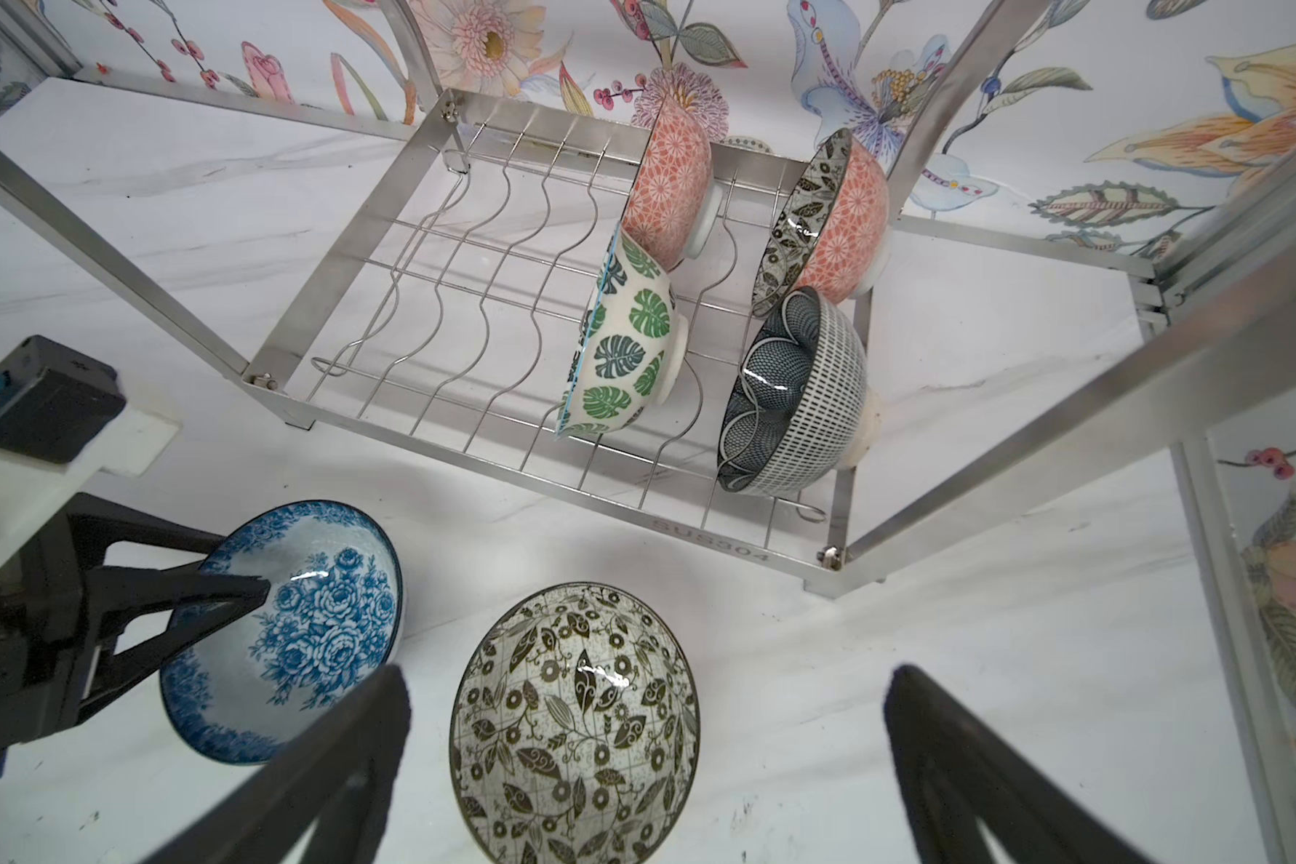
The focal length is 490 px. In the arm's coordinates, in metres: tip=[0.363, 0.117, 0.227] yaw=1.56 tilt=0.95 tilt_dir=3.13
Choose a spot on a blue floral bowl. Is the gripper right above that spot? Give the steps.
Blue floral bowl: at (265, 674)
Where the gripper would land: (638, 689)
Error right in the image ≈ -0.209 m
Error up in the image ≈ 0.009 m
Image right, in the arm's axes = (cos(yaw), sin(yaw)) = (cos(1.56), sin(1.56)) = (0.011, 1.000)
Image up, in the arm's axes = (-sin(yaw), cos(yaw)) = (-1.000, 0.011)
Move = error right · image right + error up · image up = -0.209 · (0.011, 1.000) + 0.009 · (-1.000, 0.011) = (-0.011, -0.209) m
Goal = tip + move = (0.363, 0.117) + (-0.011, -0.209) = (0.352, -0.092) m
Length of the move = √((-0.011)² + (-0.209)²) = 0.209 m
Lined up (within 0.02 m)? 0.209 ≥ 0.02, so no
